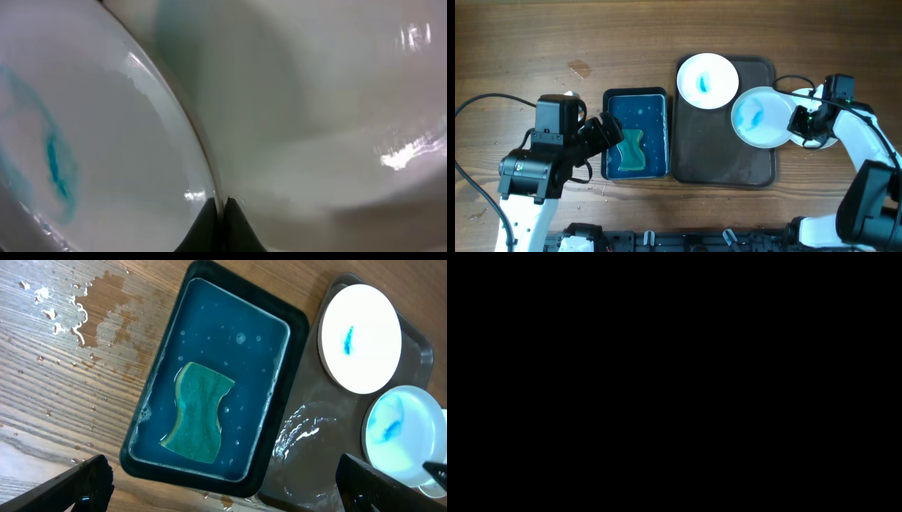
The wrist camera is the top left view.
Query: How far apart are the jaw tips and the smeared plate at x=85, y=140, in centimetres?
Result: 9.0
